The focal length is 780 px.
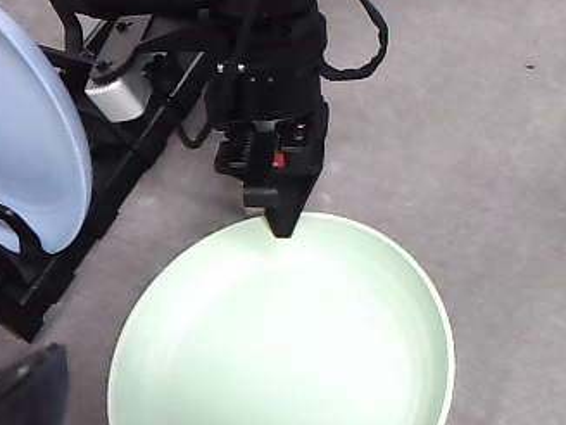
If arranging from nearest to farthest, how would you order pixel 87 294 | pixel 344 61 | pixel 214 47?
pixel 214 47 → pixel 87 294 → pixel 344 61

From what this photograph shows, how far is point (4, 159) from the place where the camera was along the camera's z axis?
0.534m

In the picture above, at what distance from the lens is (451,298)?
18.44 inches

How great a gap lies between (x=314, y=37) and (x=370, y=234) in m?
0.129

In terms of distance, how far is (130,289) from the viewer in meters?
0.530

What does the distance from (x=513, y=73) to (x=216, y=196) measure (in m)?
0.227

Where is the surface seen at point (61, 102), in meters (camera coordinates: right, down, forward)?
(-0.124, -0.062, 0.450)

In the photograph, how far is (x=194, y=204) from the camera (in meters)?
0.554

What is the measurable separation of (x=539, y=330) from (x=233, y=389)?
7.15 inches

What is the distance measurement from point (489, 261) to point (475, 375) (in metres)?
0.073

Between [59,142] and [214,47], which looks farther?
[59,142]

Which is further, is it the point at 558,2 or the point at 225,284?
the point at 558,2

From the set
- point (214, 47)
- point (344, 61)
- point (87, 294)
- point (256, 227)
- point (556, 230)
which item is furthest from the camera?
point (344, 61)

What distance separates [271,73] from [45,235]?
8.29 inches

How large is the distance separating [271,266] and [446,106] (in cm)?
16.9

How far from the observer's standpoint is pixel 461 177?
510 millimetres

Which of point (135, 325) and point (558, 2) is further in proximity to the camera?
point (558, 2)

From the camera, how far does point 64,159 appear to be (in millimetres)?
498

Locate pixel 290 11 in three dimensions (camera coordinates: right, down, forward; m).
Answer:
(0.004, -0.101, 0.392)

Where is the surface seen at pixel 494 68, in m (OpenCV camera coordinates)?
(0.151, -0.103, 0.550)

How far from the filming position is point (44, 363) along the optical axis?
4.84 inches

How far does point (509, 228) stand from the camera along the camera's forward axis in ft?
1.581

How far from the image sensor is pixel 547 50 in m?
0.547
